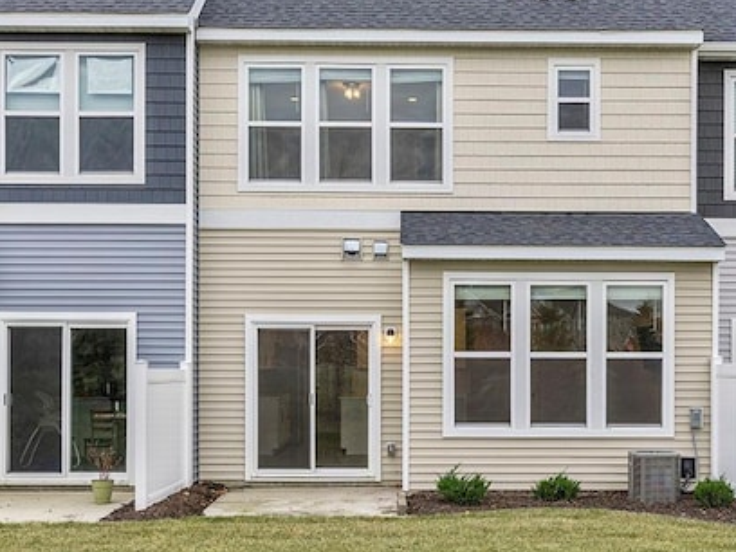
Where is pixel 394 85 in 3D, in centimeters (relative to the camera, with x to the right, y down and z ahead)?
(30, -214, 1319)

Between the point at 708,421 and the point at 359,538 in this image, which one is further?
the point at 708,421

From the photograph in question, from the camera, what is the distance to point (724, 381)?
39.1 feet

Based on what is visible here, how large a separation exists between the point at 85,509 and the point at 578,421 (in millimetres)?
5044

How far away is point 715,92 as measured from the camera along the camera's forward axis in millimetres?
13489

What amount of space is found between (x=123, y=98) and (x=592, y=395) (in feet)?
19.6

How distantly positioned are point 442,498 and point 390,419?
5.52 ft

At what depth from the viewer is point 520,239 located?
12.2m

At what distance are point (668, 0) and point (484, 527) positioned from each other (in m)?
6.91

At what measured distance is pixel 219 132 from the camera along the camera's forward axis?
1313 centimetres

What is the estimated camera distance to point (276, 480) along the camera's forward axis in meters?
13.1

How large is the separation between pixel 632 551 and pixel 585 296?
3.85m

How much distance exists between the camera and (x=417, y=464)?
1215cm

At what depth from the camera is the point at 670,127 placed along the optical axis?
12983 millimetres

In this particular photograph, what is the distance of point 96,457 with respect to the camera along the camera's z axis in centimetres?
1281

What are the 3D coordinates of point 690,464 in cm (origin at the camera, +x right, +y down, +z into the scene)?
(335, 196, 1202)

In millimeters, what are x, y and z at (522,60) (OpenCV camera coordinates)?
(1730, -2418, 13056)

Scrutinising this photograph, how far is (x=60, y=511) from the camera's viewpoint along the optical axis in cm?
1131

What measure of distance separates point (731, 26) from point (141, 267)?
7357mm
